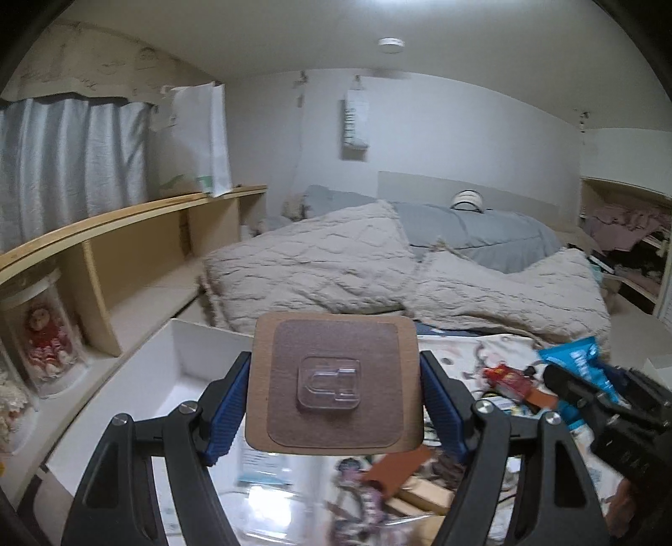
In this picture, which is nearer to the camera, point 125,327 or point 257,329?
point 257,329

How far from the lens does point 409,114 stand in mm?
1006

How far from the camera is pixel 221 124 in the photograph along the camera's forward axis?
2.061ft

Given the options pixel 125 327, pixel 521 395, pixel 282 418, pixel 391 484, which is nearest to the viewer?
pixel 282 418

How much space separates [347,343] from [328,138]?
1.237 meters

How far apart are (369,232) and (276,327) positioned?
2.364ft

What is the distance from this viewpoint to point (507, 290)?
2.047 feet

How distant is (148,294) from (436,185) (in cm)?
128.7

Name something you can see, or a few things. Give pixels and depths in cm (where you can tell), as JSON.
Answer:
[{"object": "white open box", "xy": [185, 349], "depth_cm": 35.9}, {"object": "clear jar", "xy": [44, 336]}, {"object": "wooden shelf", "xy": [126, 252], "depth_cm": 61.9}]

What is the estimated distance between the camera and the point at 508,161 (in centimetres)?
102.2

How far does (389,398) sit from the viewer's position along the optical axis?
0.097 m

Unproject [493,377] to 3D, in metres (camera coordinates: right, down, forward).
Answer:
(0.289, 0.161, 0.382)

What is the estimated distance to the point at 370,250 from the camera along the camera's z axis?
76.3 centimetres

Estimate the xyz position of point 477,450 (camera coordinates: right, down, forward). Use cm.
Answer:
(4.1, 4.6, 5.5)

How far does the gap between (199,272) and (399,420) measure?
35.13 inches

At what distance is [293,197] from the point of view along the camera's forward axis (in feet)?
3.290

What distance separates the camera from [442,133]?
40.32 inches

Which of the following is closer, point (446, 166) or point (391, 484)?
point (391, 484)
